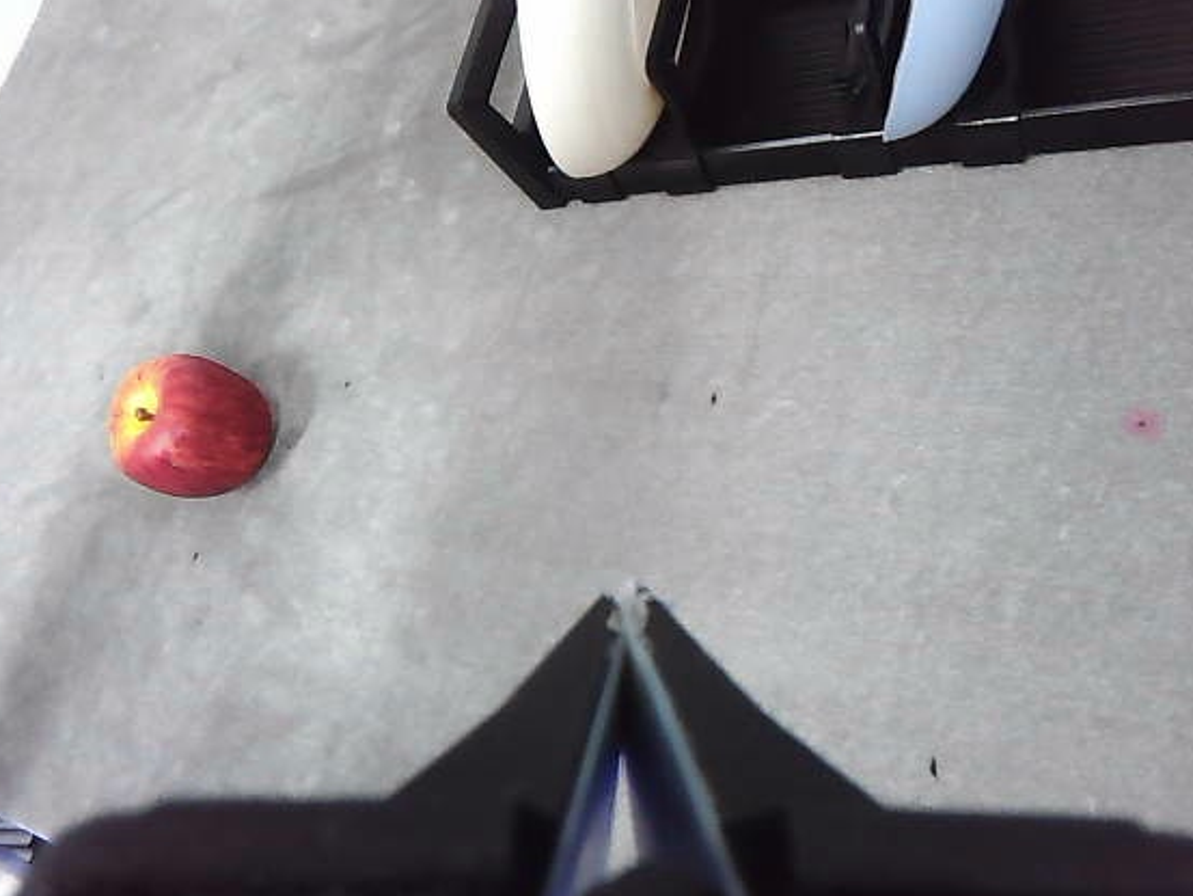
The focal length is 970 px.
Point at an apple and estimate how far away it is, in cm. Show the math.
Pixel: (193, 430)
Opposite edges: (190, 357), (190, 495)
Size in the image = 495 - 357 = 138 px
Physical size ≈ 7.0 cm
Distance from the camera = focal length · physical size / size in the image = 970 · 7.0 / 138 = 49.2 cm
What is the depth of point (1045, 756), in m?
0.305
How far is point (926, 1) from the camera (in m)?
0.278
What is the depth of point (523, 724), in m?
0.092
